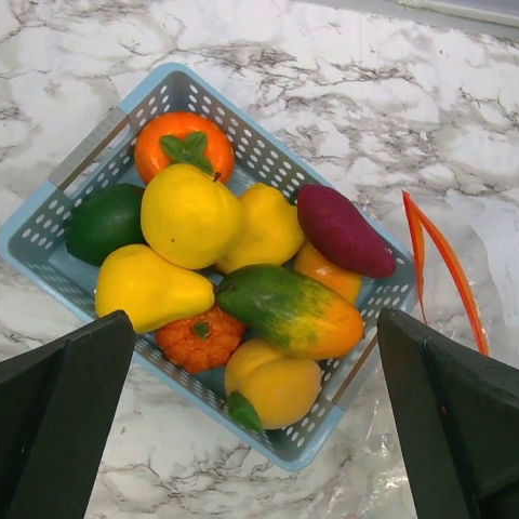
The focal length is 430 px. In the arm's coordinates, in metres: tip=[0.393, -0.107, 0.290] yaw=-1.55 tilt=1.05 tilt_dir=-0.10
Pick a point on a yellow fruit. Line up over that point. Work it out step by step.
Yellow fruit: at (157, 292)
Where the gripper would land: (210, 327)
Error right in the image ≈ -0.043 m
Error up in the image ≈ 0.024 m
Image right, in the arm's axes = (cos(yaw), sin(yaw)) = (cos(-1.55), sin(-1.55)) = (0.021, -1.000)
Image up, in the arm's axes = (-sin(yaw), cos(yaw)) = (1.000, 0.021)
Move = error right · image right + error up · image up = -0.043 · (0.021, -1.000) + 0.024 · (1.000, 0.021) = (0.023, 0.044) m
Goal = tip + move = (0.393, -0.107) + (0.023, 0.044) = (0.416, -0.063) m
Distance to move = √(0.023² + 0.044²) = 0.050 m
Lined up before the move (within 0.02 m)? 0.050 ≥ 0.02, so no
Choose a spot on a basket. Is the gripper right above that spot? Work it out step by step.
Basket: at (29, 238)
Where the gripper would land: (210, 327)
Error right in the image ≈ -0.144 m
Error up in the image ≈ 0.069 m
Image right, in the arm's axes = (cos(yaw), sin(yaw)) = (cos(-1.55), sin(-1.55)) = (0.021, -1.000)
Image up, in the arm's axes = (-sin(yaw), cos(yaw)) = (1.000, 0.021)
Move = error right · image right + error up · image up = -0.144 · (0.021, -1.000) + 0.069 · (1.000, 0.021) = (0.066, 0.145) m
Goal = tip + move = (0.393, -0.107) + (0.066, 0.145) = (0.459, 0.038) m
Distance to move = √(0.066² + 0.145²) = 0.159 m
Lined up (within 0.02 m)? 0.159 ≥ 0.02, so no
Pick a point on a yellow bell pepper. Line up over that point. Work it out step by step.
Yellow bell pepper: at (273, 237)
Where the gripper would land: (210, 327)
Error right in the image ≈ 0.051 m
Error up in the image ≈ 0.076 m
Image right, in the arm's axes = (cos(yaw), sin(yaw)) = (cos(-1.55), sin(-1.55)) = (0.021, -1.000)
Image up, in the arm's axes = (-sin(yaw), cos(yaw)) = (1.000, 0.021)
Move = error right · image right + error up · image up = 0.051 · (0.021, -1.000) + 0.076 · (1.000, 0.021) = (0.077, -0.049) m
Goal = tip + move = (0.393, -0.107) + (0.077, -0.049) = (0.470, -0.156) m
Distance to move = √(0.077² + (-0.049)²) = 0.091 m
Lined up before the move (within 0.02 m)? 0.091 ≥ 0.02, so no
